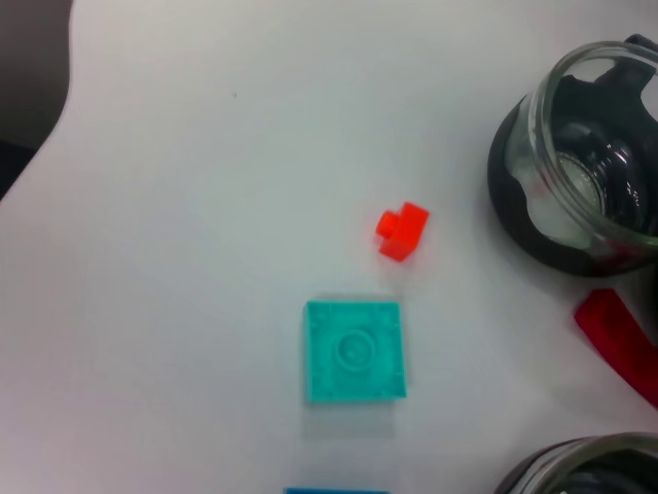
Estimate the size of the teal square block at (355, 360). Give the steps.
Actual size ~ 3.3 cm
Opposite edges: (355, 301), (355, 402)
Apparent size = 402 - 301 = 101 px
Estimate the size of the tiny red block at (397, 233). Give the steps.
Actual size ~ 2.1 cm
Opposite edges: (388, 257), (410, 203)
Apparent size = sqrt((410 - 388)**2 + (257 - 203)**2) = 58 px
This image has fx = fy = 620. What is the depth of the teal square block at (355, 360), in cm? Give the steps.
Distance from the camera = focal length * actual size / apparent size = 620 * 3.3 / 101 = 20.3 cm
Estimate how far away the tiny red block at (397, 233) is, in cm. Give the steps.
Distance from the camera = focal length * actual size / apparent size = 620 * 2.1 / 58 = 22.4 cm
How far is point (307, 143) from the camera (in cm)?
23.2
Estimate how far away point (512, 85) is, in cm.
26.1
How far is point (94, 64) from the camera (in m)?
0.222
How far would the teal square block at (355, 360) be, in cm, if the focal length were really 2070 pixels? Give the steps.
Distance from the camera = focal length * actual size / apparent size = 2070 * 3.3 / 101 = 67.6 cm
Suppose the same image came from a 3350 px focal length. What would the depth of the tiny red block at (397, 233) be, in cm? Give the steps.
Distance from the camera = focal length * actual size / apparent size = 3350 * 2.1 / 58 = 121.3 cm
